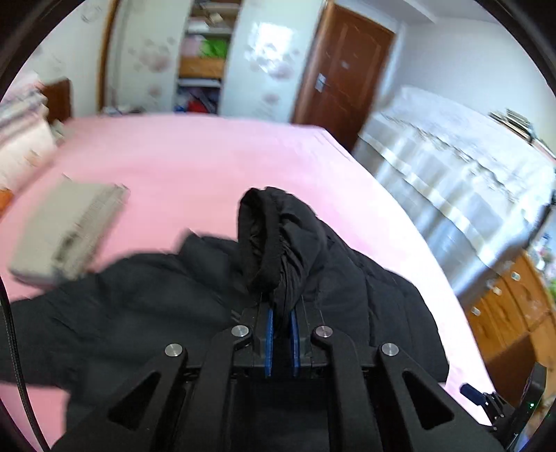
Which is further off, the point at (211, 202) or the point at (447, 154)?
The point at (447, 154)

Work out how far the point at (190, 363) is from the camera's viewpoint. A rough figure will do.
About 2 inches

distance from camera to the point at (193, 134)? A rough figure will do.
About 34 inches

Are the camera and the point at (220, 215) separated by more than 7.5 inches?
Yep

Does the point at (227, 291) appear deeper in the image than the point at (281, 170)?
Nope

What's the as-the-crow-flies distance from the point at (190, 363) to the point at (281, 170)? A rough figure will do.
About 26 inches

